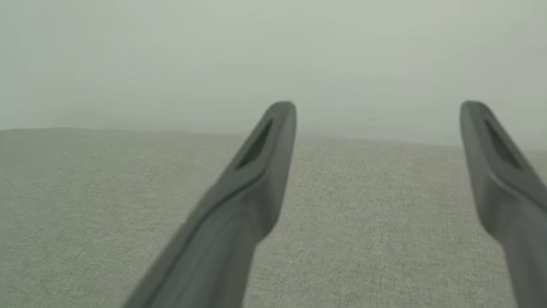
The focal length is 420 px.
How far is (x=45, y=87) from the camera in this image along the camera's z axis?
0.927 m

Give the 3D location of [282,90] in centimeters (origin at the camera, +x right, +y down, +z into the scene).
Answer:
(1.5, -10.7, 70.5)

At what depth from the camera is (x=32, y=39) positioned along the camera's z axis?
0.878 metres

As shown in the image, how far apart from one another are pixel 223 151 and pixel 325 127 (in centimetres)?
24.3

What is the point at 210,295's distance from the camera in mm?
72

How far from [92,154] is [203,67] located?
0.250 m

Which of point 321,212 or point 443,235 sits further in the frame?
point 321,212

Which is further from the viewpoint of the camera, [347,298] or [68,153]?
[68,153]

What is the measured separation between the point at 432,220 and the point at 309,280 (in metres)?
0.111

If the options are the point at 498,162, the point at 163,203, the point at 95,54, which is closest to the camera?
the point at 498,162

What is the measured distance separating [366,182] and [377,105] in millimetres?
282

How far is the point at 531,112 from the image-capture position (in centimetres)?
55.3

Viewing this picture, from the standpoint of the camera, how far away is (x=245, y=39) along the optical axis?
690 mm

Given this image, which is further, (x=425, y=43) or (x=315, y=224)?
(x=425, y=43)

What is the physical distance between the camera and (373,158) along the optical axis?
1.461 ft

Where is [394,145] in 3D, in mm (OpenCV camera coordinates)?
(140, -8, 474)

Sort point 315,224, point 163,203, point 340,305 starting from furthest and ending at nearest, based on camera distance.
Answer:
point 163,203, point 315,224, point 340,305

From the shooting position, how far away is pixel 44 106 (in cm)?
95.3

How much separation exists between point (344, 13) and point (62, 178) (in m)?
0.412

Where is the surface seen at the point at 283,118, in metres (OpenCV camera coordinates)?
(0.002, -0.009, 0.102)

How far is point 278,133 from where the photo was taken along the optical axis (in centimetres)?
9.8

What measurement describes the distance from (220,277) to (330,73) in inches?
24.04

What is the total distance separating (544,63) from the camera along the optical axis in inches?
20.17
